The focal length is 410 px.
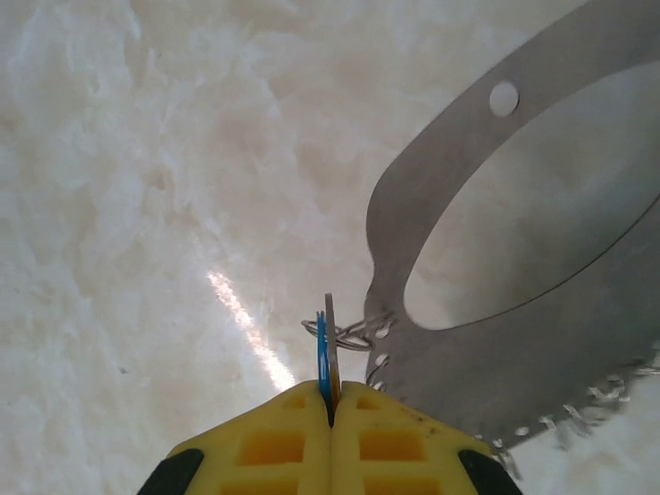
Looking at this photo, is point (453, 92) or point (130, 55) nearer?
point (453, 92)

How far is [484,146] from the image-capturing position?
6.59 inches

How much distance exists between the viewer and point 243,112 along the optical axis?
19.8cm

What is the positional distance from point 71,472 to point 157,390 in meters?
0.088

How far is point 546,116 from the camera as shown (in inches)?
6.30

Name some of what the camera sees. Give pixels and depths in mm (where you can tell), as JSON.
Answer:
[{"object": "key", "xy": [324, 356], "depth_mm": 89}, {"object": "keyring", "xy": [485, 371]}, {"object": "small wire link", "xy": [353, 332]}, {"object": "marbled table", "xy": [124, 155], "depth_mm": 220}]

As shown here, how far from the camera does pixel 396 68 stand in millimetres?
176

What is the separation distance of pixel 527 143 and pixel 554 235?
0.039 metres

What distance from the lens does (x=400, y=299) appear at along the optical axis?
0.181 metres

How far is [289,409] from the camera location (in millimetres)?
77

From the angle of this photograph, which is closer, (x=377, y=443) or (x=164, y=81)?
(x=377, y=443)

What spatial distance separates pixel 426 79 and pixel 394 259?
3.08 inches

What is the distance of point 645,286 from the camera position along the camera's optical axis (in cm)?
15.3

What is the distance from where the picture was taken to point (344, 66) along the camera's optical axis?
18.2 cm

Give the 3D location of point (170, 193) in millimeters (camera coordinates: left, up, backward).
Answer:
(84, 31, -213)

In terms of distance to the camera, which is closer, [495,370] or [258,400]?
[495,370]

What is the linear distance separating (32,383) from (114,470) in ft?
0.253

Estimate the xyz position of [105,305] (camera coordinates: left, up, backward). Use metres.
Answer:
(0.128, -0.031, -0.230)
